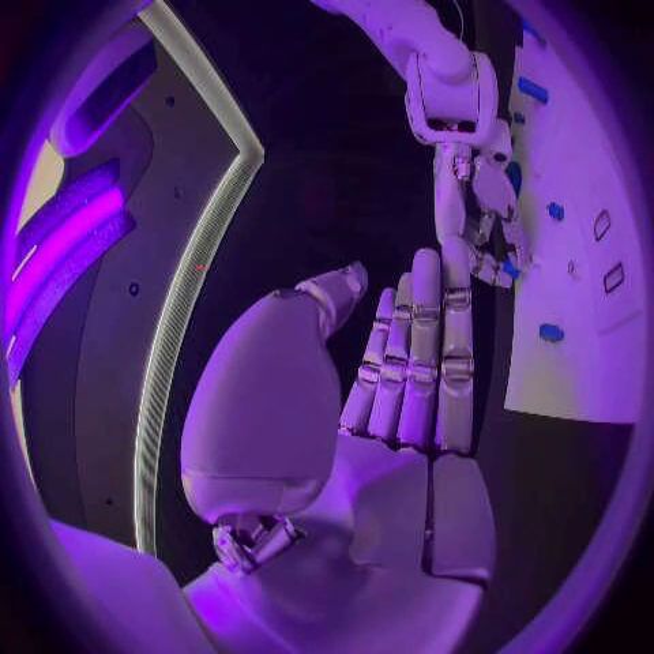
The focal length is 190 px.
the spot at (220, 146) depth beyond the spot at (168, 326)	1.2 ft.
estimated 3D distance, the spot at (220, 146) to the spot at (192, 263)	3.7 ft.
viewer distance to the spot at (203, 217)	4.2 ft.
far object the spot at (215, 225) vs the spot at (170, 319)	The spot at (215, 225).
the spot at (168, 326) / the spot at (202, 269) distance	1.5 ft.
